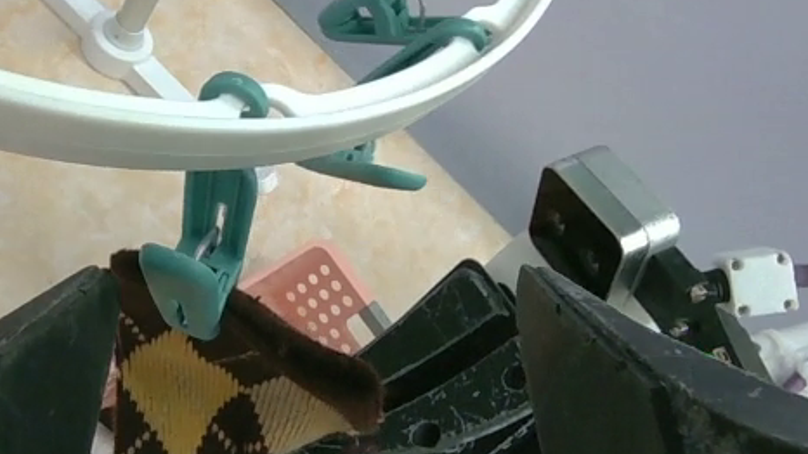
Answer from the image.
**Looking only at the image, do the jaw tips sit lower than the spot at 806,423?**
no

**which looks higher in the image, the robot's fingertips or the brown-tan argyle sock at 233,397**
the robot's fingertips

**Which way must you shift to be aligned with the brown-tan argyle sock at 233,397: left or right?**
left

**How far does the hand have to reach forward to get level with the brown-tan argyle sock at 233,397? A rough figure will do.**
approx. 0.01 m

